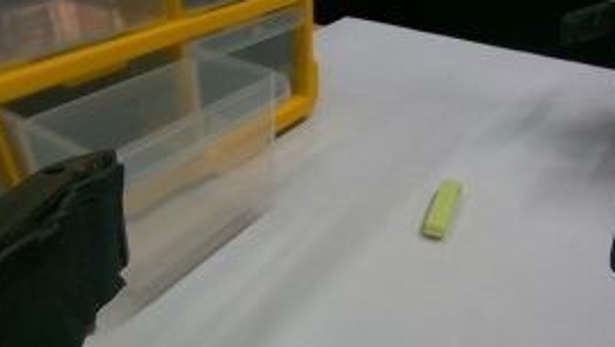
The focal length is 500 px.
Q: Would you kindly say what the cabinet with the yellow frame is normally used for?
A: It is normally used for storing and sorting small items.
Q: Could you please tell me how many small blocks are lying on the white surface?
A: One
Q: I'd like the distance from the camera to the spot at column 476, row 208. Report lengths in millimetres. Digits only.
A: 346
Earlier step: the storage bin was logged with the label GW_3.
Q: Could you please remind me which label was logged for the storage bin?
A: GW_3
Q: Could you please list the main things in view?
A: Yellow-framed drawer cabinet, light green block, white surface, dark gripper fingers
